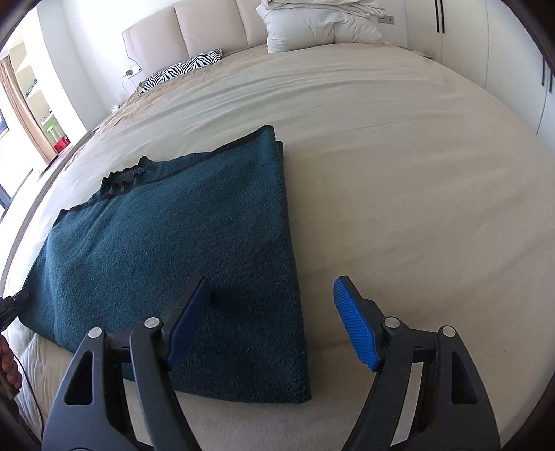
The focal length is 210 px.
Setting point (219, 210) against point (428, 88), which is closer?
point (219, 210)

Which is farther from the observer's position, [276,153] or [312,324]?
[276,153]

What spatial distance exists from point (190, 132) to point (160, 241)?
23.5 centimetres

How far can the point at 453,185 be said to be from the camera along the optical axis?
16.1cm

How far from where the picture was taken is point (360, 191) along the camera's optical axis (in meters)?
0.184

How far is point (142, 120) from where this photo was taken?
53.2 centimetres

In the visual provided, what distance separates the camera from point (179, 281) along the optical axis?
0.150 metres

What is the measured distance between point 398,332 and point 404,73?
0.603 metres

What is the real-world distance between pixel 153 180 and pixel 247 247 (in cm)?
19.7

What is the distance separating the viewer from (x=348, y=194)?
185mm

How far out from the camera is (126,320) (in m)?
0.136

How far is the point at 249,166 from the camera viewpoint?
0.714ft

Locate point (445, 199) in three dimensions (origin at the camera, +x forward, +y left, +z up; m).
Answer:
(0.156, -0.167, 0.023)

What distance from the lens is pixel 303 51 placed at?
0.694m

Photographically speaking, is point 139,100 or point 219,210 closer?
point 219,210

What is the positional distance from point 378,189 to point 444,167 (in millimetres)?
98

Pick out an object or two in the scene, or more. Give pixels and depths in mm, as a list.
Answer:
- small knit garment [173, 250]: 169 mm

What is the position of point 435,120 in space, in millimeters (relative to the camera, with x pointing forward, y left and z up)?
(226, -247, 155)
